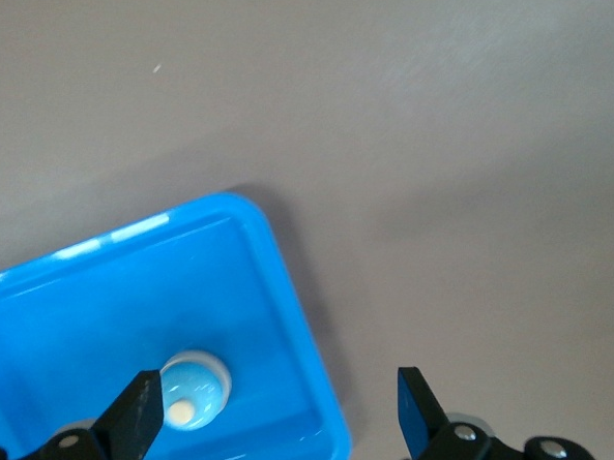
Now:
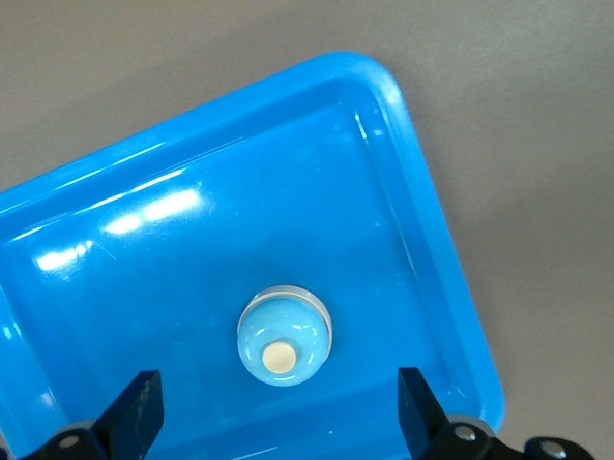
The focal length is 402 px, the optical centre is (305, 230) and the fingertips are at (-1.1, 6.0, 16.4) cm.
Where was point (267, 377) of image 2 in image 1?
[173, 425]
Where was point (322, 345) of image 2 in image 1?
[218, 399]
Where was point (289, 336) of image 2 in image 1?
[190, 395]
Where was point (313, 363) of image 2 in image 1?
[209, 413]
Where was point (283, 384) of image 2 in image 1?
[186, 429]
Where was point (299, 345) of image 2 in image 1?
[197, 402]
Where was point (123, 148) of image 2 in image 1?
[69, 251]
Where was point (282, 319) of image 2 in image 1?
[186, 382]
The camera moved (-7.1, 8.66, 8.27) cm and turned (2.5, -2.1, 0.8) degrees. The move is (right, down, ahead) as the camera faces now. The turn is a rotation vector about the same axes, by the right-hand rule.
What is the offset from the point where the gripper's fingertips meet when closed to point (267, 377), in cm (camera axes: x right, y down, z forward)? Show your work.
Same point in image 1: (173, 425)
Lens distortion: small
With the camera's turn undone = (173, 425) rotated by (-2.5, 2.1, -0.8) degrees = (189, 447)
Disparity in x = 189 - 267 = -78 px
Pixels from centre = 189 - 305 = -116 px
Depth = (focal length * move right - pixels from centre * move ahead) / disparity = (402 * (-7.1) - (-116) * 8.27) / (-78) = (-2854.2 - (-959.32)) / (-78) = -1894.88 / (-78) = 24.3 cm
Right of the camera ~ -2.3 cm
Down from the camera ~ 9.0 cm
From the fingertips = (right, down, depth) - fingertips = (-2.3, 9.0, 24.3) - (-1.1, 6.0, 16.4) = (-1.2, 3.0, 7.9) cm
Would the fingertips close on that exact spot? no
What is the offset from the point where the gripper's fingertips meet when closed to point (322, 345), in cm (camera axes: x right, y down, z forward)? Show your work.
Same point in image 1: (218, 399)
Lens distortion: small
With the camera's turn undone = (218, 399) rotated by (-2.5, 2.1, -0.8) degrees = (234, 420)
Disparity in x = 234 - 322 = -88 px
Pixels from centre = 234 - 305 = -71 px
Depth = (focal length * move right - pixels from centre * move ahead) / disparity = (402 * (-7.1) - (-71) * 8.27) / (-88) = (-2854.2 - (-587.17)) / (-88) = -2267.03 / (-88) = 25.8 cm
Right of the camera = (x - centre x) * depth / focal length = (322 - 305) * 25.8 / 402 = 1.1 cm
Down from the camera = (y - centre y) * depth / focal length = (345 - 230) * 25.8 / 402 = 7.4 cm
From the fingertips = (right, down, depth) - fingertips = (1.1, 7.4, 25.8) - (-1.1, 6.0, 16.4) = (2.2, 1.4, 9.4) cm
Would the fingertips close on that exact spot? no
